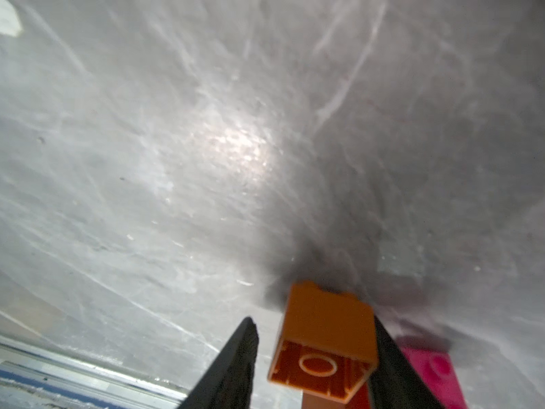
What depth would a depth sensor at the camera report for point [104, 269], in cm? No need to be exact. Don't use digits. Twelve centimetres
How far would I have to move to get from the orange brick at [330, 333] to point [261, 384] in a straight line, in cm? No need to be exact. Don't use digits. Ten centimetres
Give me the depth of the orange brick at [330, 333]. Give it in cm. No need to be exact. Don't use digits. Seven centimetres
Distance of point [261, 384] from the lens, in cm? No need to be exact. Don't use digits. Fifteen centimetres
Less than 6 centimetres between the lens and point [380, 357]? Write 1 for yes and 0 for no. 0
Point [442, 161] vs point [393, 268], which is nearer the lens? Point [442, 161]
